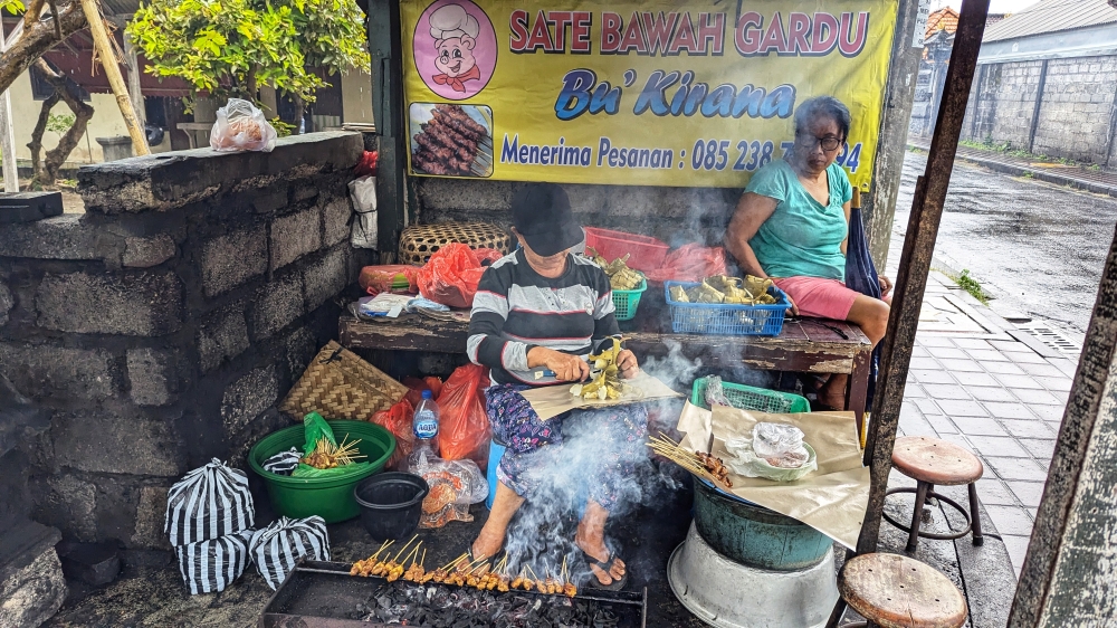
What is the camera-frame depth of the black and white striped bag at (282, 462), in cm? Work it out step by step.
Opposite edges: (265, 470), (302, 452)
True span parallel to the image plane: about 25.6 cm
Apparent span = sqrt((302 - 265)^2 + (470 - 452)^2) = 41 px
Focal length: about 700 px
Depth = focal length * true span / apparent span = 700 * 25.6 / 41 = 437.1 cm
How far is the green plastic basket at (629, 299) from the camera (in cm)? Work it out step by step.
Opposite edges: (645, 279), (617, 320)
True span parallel to the image plane: about 34.4 cm
Apparent span = sqrt((645 - 617)^2 + (320 - 279)^2) = 50 px
Depth = focal length * true span / apparent span = 700 * 34.4 / 50 = 481.6 cm
